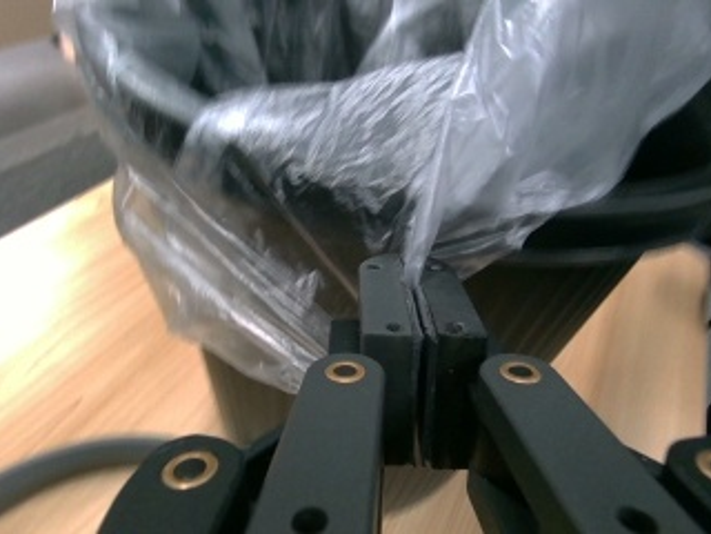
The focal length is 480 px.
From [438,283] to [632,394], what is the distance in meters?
0.378

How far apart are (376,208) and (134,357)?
1.066 feet

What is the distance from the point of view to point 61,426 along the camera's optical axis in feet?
1.065

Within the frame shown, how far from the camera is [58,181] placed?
4.996 ft

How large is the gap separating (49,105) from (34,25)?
0.417 metres

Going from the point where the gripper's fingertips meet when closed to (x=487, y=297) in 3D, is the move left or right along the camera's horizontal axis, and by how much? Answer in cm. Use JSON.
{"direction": "right", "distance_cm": 2.9}

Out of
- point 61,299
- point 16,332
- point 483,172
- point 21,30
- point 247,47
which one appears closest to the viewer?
point 483,172

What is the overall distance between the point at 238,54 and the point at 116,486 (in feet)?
0.878

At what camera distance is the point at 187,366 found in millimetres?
368

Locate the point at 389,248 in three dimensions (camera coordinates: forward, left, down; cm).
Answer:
(11.5, -0.8, -0.4)

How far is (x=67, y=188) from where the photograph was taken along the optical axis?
150.4 cm

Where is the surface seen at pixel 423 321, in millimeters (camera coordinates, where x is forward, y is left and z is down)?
(86, -12, 10)

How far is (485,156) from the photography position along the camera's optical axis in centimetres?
10.0

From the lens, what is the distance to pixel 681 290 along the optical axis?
0.494 meters

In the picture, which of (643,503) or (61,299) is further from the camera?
(61,299)

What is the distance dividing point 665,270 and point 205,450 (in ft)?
1.882

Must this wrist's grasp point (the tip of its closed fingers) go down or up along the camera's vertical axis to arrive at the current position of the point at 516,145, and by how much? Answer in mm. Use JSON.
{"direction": "up", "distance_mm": 33}

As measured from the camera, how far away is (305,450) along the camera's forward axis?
0.187ft

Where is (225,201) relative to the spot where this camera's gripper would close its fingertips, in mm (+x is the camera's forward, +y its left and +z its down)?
(9, 43, -24)

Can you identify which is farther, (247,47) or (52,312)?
(52,312)

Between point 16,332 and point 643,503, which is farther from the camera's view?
point 16,332

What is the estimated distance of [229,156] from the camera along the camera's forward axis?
0.354ft

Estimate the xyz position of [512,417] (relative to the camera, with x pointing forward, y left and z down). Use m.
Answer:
(0.063, -0.021, 0.020)

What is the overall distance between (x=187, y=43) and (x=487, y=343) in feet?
0.632

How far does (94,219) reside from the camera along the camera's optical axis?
47.0 cm

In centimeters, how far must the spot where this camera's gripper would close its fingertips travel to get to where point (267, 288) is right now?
4.9

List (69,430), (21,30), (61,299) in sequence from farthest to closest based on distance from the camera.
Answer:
(21,30), (61,299), (69,430)
